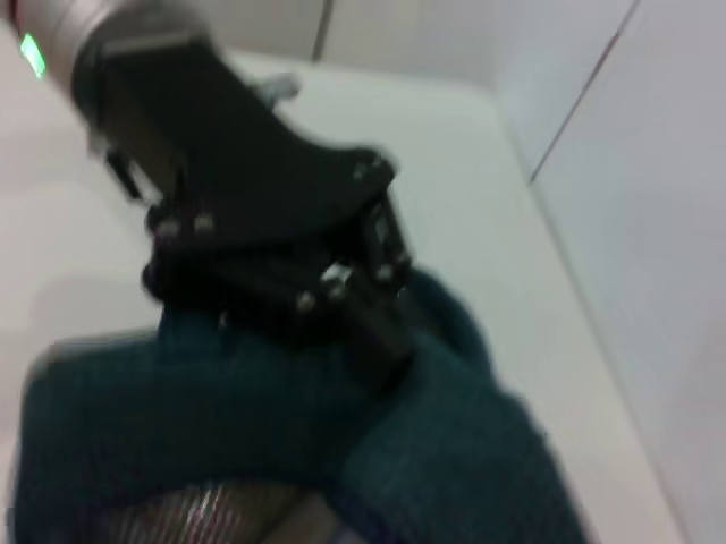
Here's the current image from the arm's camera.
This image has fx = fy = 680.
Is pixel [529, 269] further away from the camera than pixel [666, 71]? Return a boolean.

true

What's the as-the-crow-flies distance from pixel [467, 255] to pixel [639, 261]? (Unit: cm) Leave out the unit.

14.2

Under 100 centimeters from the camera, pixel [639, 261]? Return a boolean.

true

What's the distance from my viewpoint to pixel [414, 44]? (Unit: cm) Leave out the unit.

94.0

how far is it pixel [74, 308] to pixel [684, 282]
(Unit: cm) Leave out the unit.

41.3

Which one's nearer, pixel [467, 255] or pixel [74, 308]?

pixel [74, 308]

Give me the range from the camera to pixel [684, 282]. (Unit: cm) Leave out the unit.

47.8

